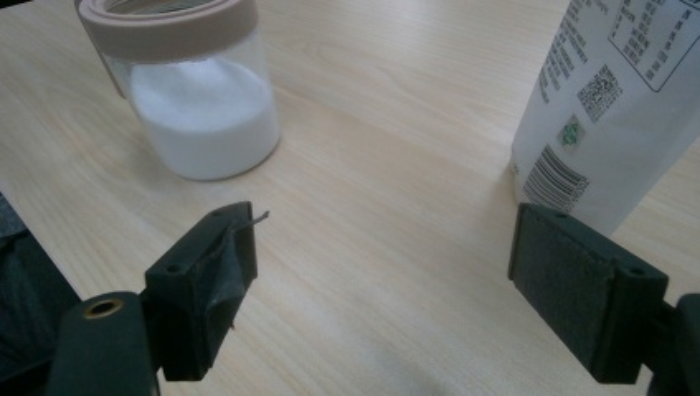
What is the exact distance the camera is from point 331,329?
0.512ft

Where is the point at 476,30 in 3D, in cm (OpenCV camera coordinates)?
(12.6, -16.7, 35.6)

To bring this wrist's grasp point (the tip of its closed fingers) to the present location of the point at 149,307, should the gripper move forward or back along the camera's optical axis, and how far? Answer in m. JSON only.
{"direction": "back", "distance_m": 0.047}

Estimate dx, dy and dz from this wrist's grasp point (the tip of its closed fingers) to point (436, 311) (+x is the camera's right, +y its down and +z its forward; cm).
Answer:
(3.0, 4.4, 4.8)

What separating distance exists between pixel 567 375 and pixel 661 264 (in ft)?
0.271

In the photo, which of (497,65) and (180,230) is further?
(497,65)

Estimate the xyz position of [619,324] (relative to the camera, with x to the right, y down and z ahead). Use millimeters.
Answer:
(52, 24, 68)

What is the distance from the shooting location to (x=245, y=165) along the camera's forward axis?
0.718 ft

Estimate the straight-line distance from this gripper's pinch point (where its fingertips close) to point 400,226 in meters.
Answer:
0.082

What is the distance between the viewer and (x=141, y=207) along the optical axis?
8.16 inches

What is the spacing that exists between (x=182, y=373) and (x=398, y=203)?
15.2 centimetres

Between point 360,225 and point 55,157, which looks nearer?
point 360,225

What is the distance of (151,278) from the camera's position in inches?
2.49

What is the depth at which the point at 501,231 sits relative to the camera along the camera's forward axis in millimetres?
189

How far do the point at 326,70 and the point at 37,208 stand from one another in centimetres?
22.3

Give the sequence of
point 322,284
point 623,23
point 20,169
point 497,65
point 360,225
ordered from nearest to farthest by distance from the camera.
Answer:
point 623,23 → point 322,284 → point 360,225 → point 20,169 → point 497,65

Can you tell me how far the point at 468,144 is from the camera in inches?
9.34

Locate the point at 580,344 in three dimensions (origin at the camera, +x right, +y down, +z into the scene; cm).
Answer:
(4.9, 3.1, 7.6)

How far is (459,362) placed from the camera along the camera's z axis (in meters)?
0.145

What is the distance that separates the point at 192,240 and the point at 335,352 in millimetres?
96

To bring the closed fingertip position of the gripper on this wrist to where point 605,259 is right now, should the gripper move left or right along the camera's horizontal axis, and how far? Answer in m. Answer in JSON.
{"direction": "right", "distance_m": 0.041}

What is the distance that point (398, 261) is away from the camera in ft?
0.584

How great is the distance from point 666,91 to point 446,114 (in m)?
0.155

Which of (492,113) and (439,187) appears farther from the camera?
(492,113)

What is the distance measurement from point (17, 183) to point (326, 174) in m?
0.195

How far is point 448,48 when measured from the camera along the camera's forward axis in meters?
0.330

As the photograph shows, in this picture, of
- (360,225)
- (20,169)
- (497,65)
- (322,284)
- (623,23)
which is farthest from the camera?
(497,65)
